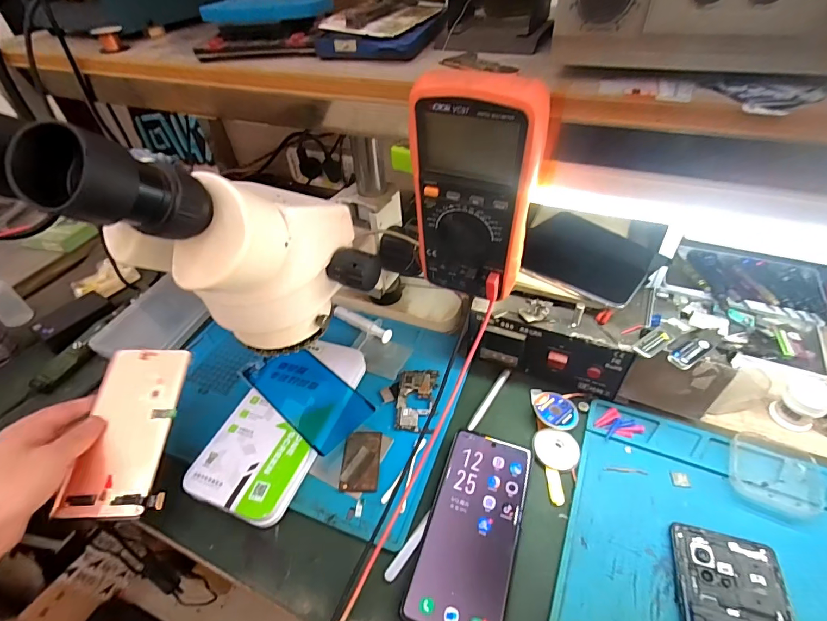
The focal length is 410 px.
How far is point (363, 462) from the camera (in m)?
0.407
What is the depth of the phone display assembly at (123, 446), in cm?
38.7
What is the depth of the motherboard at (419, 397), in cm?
45.5
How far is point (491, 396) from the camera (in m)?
0.451
